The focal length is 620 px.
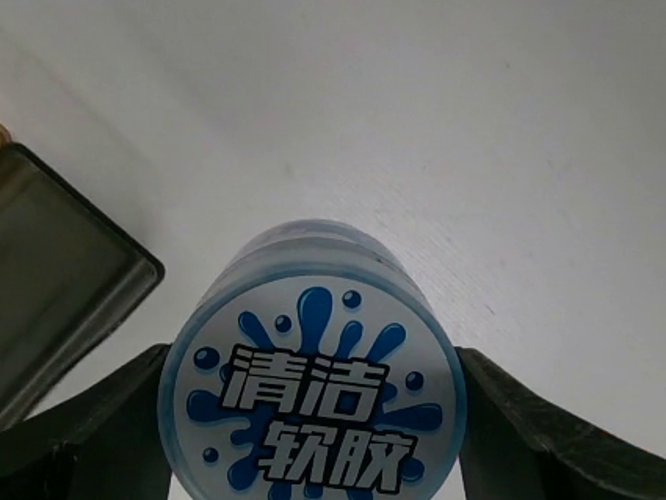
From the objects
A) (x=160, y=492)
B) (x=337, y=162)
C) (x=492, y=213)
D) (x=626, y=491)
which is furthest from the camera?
(x=492, y=213)

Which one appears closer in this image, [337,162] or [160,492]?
[160,492]

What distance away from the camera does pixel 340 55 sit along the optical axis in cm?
34.8

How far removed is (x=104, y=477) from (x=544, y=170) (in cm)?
34.7

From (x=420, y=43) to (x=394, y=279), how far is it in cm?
26.8

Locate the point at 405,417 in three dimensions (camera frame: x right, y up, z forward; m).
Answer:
(0.015, -0.034, 0.122)

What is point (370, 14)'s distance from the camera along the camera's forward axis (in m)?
0.352

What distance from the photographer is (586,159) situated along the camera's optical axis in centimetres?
39.2

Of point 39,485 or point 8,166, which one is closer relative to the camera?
point 39,485

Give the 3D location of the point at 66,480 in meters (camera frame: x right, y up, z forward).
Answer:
(-0.036, -0.031, 0.080)

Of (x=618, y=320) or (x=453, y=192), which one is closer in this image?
(x=453, y=192)

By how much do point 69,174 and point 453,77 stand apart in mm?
220

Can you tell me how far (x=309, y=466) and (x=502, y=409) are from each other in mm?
44

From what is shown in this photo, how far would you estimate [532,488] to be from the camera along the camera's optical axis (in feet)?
0.272

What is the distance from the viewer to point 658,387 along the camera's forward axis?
16.32 inches

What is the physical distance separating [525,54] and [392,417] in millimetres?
316

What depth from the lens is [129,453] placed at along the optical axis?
4.06 inches

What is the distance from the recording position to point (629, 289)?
15.92 inches

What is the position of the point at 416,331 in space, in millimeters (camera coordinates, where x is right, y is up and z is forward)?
(16, -16, 120)

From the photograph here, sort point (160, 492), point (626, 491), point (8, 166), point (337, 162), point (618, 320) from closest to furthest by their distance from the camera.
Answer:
point (626, 491) → point (160, 492) → point (8, 166) → point (337, 162) → point (618, 320)

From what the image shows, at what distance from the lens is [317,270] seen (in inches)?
4.62

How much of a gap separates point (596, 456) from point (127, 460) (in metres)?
0.074

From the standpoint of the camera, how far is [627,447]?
3.29 inches
